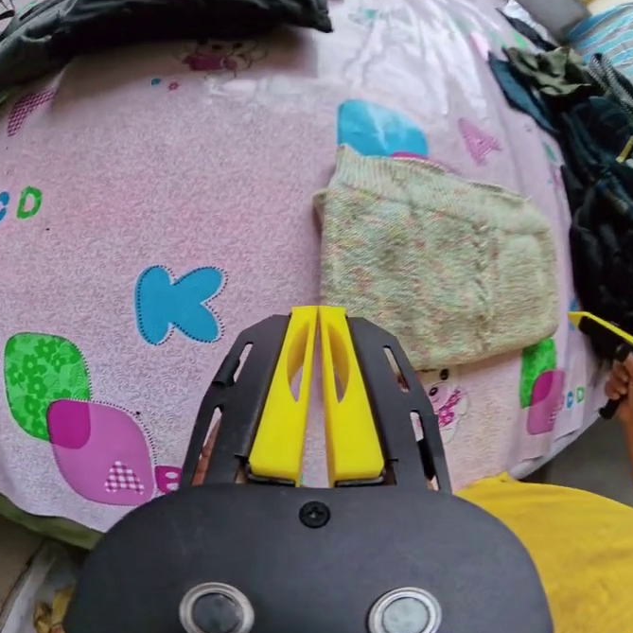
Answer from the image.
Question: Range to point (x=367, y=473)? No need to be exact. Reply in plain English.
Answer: From the viewpoint of this photo, point (x=367, y=473) is 6 centimetres away.

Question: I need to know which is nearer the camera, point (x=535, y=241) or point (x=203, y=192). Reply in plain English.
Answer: Comparing how far point (x=535, y=241) and point (x=203, y=192) are from the camera, the nearer is point (x=203, y=192).

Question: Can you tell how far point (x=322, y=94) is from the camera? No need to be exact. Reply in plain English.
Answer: As far as I can tell, point (x=322, y=94) is 29 centimetres from the camera.

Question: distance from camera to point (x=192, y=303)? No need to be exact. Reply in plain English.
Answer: In camera coordinates, point (x=192, y=303) has a depth of 26 centimetres.

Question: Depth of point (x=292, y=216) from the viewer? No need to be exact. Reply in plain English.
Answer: Along the camera's viewing axis, point (x=292, y=216) is 29 centimetres out.

